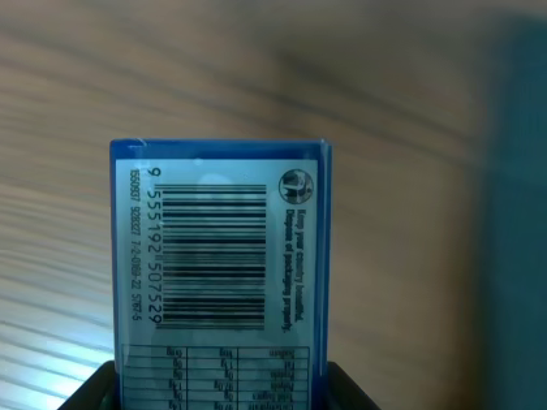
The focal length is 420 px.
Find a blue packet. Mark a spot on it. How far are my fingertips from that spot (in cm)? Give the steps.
Where the fingertips would meet: pixel (213, 384), depth ~ 9.5 cm
Blue packet: pixel (220, 202), depth ~ 7.6 cm
Forward = object depth - fingertip depth = 7.6 - 9.5 = -1.9 cm
Right of the fingertips ~ 0.1 cm
Down from the fingertips ~ -3.9 cm
Distance = sqrt(forward**2 + right**2 + down**2) = sqrt((-1.9)**2 + 0.1**2 + (-3.9)**2) = 4.3 cm
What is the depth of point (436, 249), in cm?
20.9
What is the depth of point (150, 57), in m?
0.20
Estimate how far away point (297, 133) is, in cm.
20.6
